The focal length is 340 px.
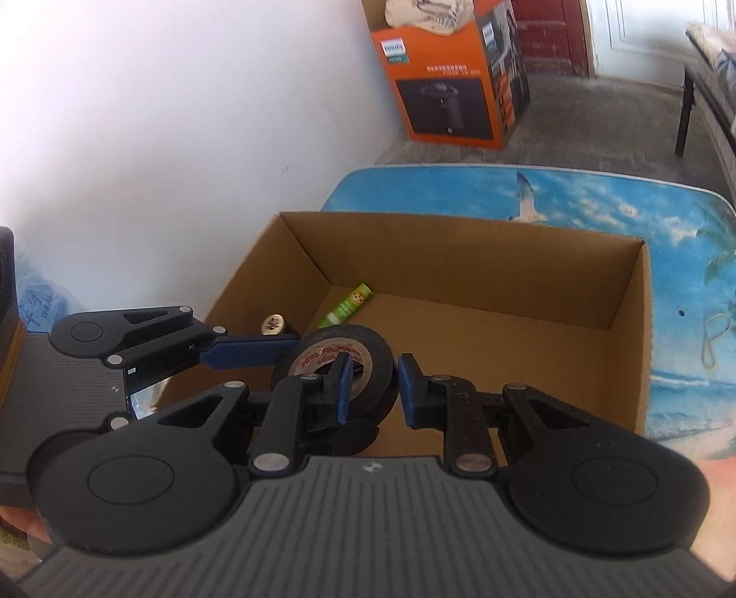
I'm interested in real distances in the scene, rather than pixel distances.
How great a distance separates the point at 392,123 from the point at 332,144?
0.388 meters

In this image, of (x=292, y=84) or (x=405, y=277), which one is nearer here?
(x=405, y=277)

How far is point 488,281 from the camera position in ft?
0.921

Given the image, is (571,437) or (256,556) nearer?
(256,556)

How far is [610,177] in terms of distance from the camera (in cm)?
35.7

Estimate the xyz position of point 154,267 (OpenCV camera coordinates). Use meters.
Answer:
(-0.556, -0.036, 0.757)

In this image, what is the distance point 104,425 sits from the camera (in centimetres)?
9.7

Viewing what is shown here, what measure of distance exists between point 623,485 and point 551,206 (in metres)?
0.389

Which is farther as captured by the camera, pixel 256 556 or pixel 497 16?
pixel 497 16

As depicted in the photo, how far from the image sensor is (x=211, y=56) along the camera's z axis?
714 millimetres

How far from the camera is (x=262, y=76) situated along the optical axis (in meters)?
0.864

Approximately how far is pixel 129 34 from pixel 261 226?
0.712 m

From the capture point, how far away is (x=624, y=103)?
1112 millimetres

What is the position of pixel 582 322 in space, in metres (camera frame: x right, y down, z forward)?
(0.185, 0.037, 0.261)

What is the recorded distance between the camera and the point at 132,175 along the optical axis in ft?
2.127

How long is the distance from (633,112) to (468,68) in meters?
0.853

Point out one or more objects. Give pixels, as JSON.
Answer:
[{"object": "table", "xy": [680, 257]}]

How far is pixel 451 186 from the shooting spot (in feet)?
1.472
